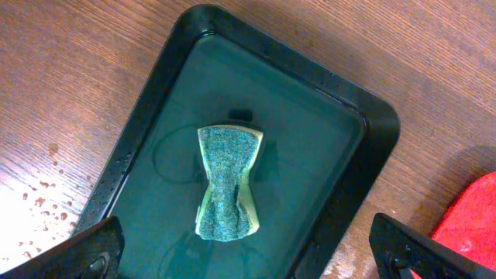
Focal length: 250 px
From the tips of the fingers, how far is it to the sponge near column 229, row 142? Report lengths in m.
Answer: About 0.110 metres straight-line.
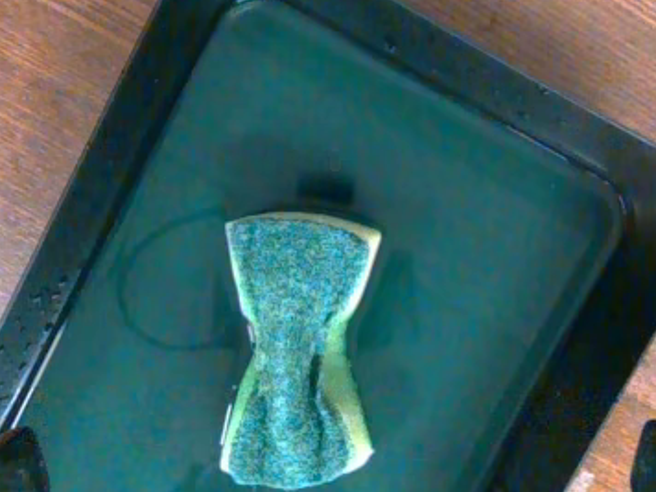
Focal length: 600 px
From the tips of the fingers, how far is it to the sponge near column 303, row 253? Report lengths in m.
Answer: About 0.110 metres straight-line.
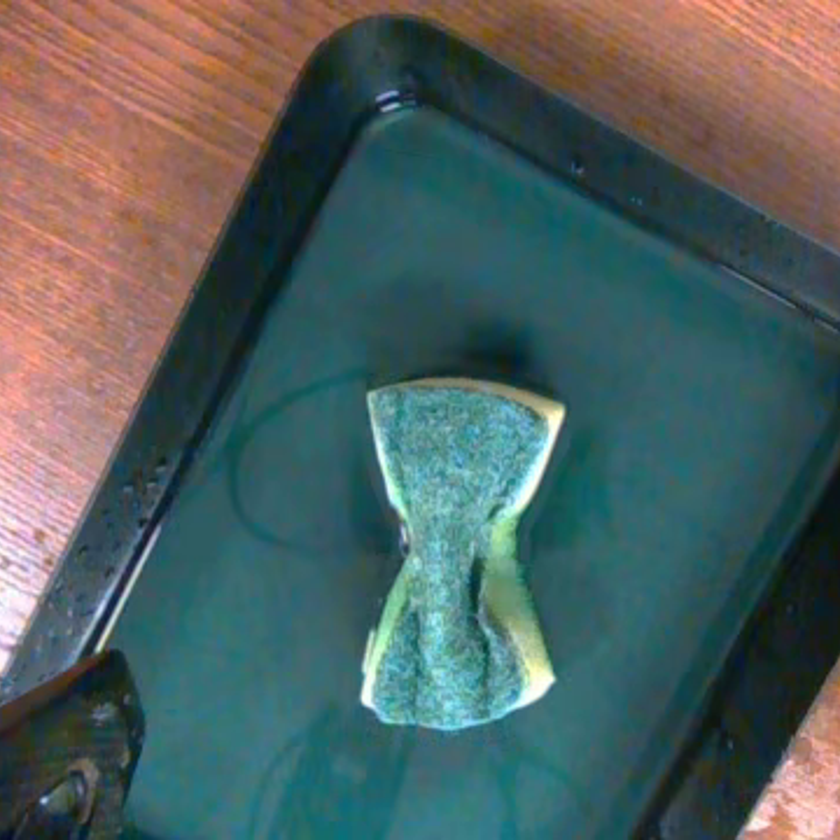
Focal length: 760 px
From the tips of the fingers, how far is it to the pale green hourglass-shaped sponge near column 456, row 666? Report lengths in m.
Answer: About 0.117 metres straight-line.
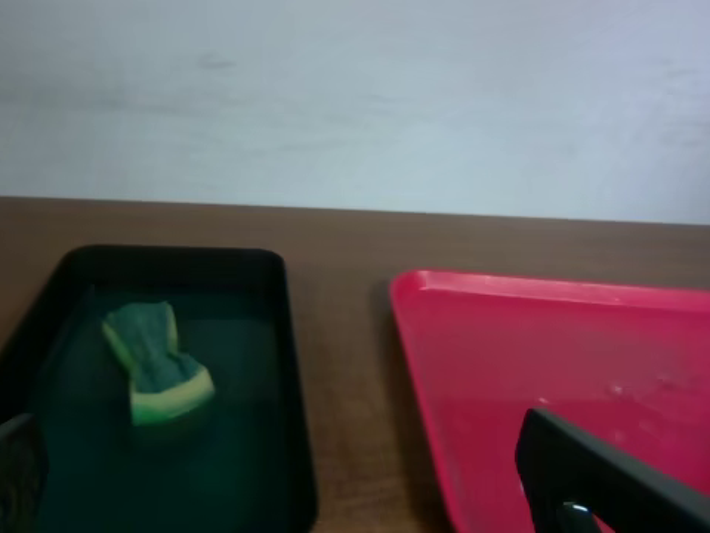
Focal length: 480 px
From the tips of the fingers, how far is it to the sponge near column 170, row 379? Report lengths in m.
Answer: About 0.226 metres straight-line.
